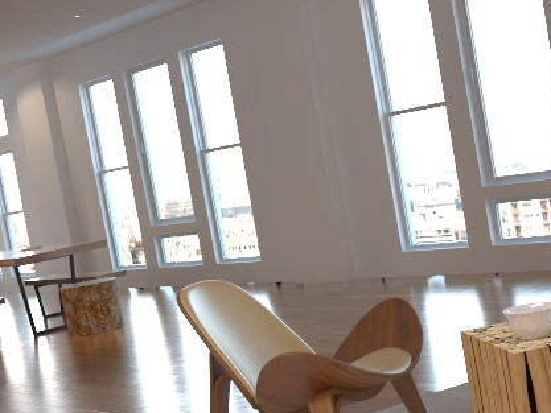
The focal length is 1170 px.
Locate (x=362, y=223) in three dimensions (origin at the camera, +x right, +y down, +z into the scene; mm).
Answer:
(736, 146, 9869)

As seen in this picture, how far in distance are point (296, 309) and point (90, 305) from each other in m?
1.78

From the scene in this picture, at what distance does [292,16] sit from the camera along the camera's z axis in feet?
32.6

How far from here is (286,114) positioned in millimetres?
10226

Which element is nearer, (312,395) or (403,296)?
(312,395)

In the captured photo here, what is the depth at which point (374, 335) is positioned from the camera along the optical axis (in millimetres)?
4364

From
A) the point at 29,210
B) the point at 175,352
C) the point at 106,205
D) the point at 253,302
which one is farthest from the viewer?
the point at 29,210

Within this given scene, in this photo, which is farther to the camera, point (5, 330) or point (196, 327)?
point (5, 330)

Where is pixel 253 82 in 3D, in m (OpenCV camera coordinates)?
(-0.20, -1.13, 10.72)

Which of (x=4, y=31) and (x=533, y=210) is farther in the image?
(x=4, y=31)

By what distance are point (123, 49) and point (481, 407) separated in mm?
9402

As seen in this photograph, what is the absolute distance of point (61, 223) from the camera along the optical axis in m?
13.8

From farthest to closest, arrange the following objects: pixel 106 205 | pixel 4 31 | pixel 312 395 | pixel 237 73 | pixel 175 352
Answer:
pixel 106 205 > pixel 237 73 > pixel 4 31 > pixel 175 352 > pixel 312 395

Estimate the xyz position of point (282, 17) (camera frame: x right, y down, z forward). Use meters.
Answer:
(0.06, -1.61, 10.05)

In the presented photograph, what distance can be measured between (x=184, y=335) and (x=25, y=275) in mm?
7261

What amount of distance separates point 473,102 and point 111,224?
18.7 ft

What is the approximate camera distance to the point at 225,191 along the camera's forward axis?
1147cm

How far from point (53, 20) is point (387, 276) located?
3416mm

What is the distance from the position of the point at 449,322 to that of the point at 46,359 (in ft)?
10.2

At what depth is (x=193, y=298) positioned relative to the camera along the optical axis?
13.7 ft

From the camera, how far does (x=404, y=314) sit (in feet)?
14.3

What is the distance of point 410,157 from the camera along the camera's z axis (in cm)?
941

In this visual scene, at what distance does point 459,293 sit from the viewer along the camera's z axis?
8043 mm
